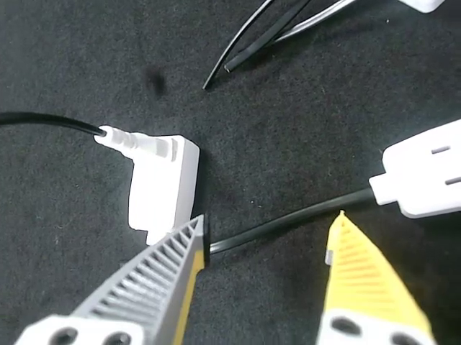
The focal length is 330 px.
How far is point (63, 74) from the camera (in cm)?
23.8
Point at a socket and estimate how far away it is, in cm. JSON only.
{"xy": [425, 176], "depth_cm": 11.8}
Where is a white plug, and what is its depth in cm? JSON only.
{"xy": [162, 190], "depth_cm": 16.0}
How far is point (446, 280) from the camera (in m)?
0.12
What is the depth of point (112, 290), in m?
0.09
